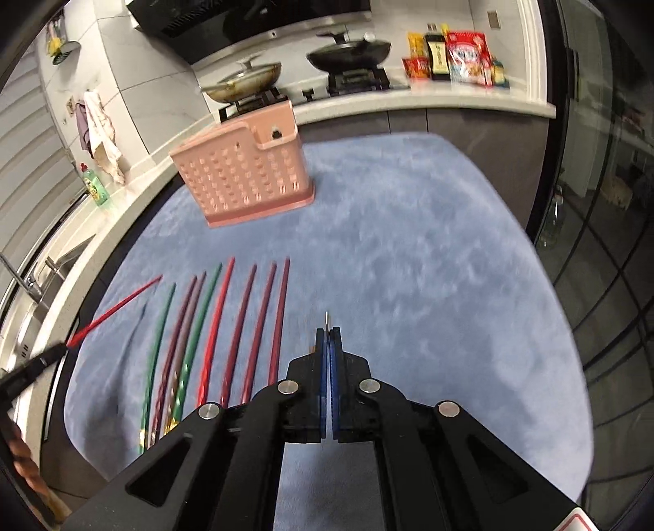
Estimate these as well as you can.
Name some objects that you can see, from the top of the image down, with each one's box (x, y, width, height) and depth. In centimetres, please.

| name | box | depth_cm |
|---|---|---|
| frying pan with lid | [202, 54, 79, 49] | 67.7 |
| gas stove | [286, 68, 123, 37] | 75.1 |
| gas stove | [218, 87, 70, 36] | 82.7 |
| pink plastic basket | [170, 101, 145, 126] | 30.7 |
| green chopstick | [170, 263, 52, 166] | 23.0 |
| green chopstick | [139, 283, 37, 171] | 16.9 |

